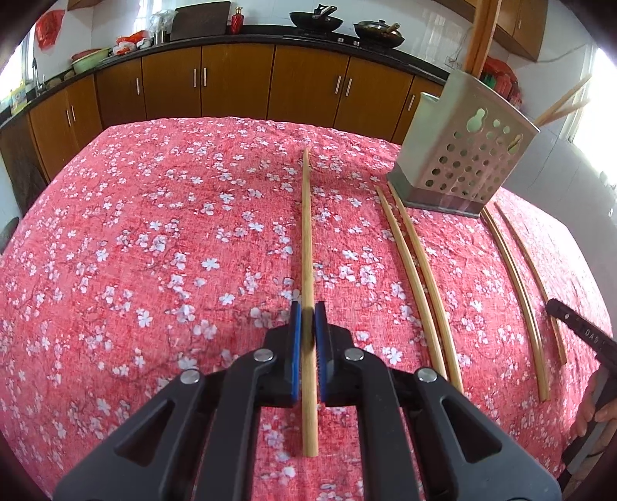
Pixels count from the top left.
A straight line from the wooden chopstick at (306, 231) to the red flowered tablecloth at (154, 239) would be 11.1 cm long.
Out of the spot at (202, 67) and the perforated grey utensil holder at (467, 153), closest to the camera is the perforated grey utensil holder at (467, 153).
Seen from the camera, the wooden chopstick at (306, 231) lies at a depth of 16.7 cm.
